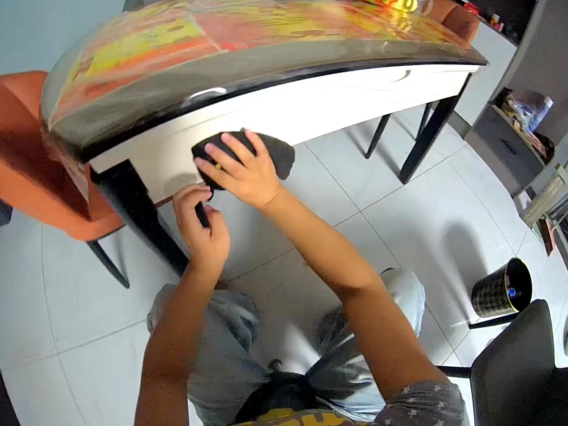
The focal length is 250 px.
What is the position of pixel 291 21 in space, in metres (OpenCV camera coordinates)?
(0.013, -0.343, 0.340)

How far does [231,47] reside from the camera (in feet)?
0.859

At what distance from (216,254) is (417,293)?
40.0cm

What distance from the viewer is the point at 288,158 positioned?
380 mm

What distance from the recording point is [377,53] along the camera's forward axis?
11.46 inches

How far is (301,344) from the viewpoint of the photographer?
0.756 m

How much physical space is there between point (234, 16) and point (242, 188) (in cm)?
34.0

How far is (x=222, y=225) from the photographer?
1.024 feet

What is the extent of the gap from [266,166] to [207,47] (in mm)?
196

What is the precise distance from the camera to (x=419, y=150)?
0.966 m

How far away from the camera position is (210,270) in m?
0.324

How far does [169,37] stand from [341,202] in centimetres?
92.5

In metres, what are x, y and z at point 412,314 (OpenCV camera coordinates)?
(0.263, 0.209, 0.424)

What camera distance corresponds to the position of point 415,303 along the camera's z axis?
0.425 metres

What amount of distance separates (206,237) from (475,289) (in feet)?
4.086

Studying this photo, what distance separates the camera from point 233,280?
34.66 inches

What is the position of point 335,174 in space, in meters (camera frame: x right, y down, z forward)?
(0.250, -0.184, 1.162)
